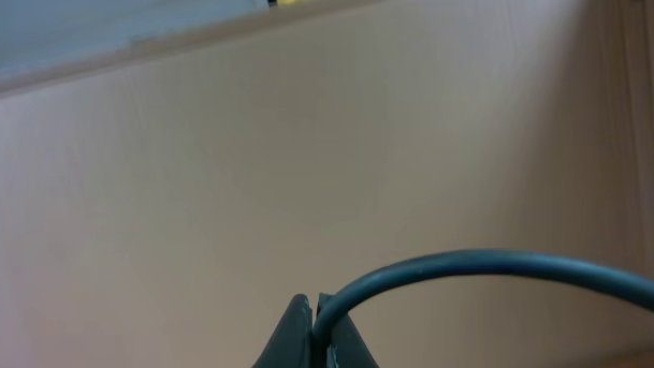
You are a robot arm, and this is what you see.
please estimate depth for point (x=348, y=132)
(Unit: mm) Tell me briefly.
The picture puts point (x=348, y=132) at a depth of 578 millimetres.
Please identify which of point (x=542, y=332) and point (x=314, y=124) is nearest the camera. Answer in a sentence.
Measured from the camera, the closer of point (x=542, y=332) and point (x=314, y=124) is point (x=314, y=124).
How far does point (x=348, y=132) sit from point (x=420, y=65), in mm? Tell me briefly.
Between point (x=420, y=65) and point (x=348, y=132), the distance is 158 millimetres.
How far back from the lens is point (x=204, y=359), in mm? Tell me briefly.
The distance between the lens and point (x=204, y=359) is 640 millimetres.
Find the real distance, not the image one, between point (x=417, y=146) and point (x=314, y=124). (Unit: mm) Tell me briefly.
The distance separating point (x=417, y=146) and point (x=314, y=124) is roughly 178 millimetres.
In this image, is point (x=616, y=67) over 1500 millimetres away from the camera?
No
